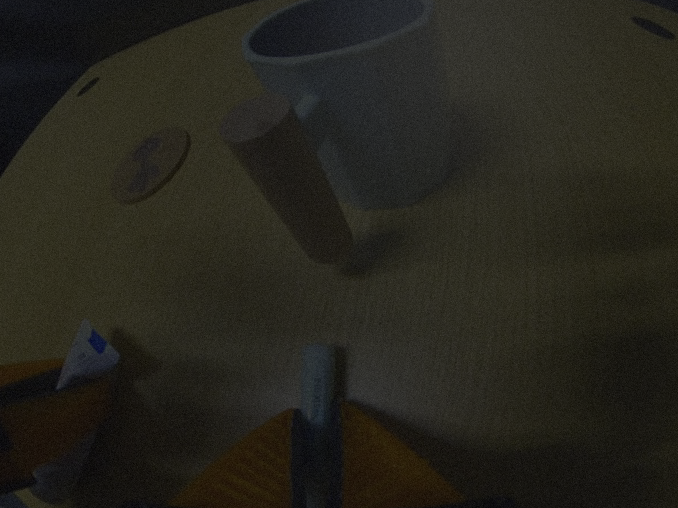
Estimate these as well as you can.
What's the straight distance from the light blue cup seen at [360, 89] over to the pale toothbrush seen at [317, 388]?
126 millimetres.

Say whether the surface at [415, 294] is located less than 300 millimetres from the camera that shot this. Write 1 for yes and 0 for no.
1

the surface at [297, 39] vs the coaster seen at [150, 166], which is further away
The coaster seen at [150, 166].

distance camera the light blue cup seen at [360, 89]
110 millimetres.

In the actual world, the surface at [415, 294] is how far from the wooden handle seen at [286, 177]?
86 millimetres.

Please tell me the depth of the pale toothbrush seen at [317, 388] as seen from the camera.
137 millimetres.

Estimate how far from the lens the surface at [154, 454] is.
149 millimetres.

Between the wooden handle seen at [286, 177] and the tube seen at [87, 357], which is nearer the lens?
The wooden handle.

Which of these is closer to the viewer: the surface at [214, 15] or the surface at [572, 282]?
The surface at [572, 282].

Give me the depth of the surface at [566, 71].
198 millimetres.

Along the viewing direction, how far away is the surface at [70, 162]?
338 millimetres.

